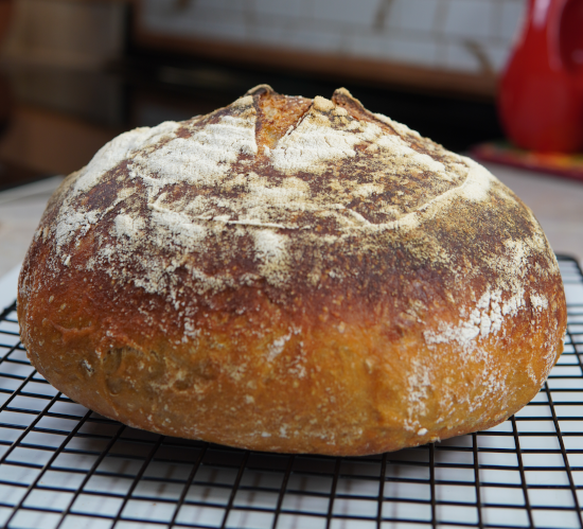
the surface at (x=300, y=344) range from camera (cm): 40.9
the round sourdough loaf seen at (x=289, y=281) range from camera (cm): 41.4
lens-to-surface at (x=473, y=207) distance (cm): 45.4
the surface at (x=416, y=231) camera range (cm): 43.0
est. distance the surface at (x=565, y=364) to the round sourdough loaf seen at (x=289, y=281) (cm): 17.7
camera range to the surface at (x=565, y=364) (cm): 52.2
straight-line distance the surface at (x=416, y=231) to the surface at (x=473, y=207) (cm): 3.8
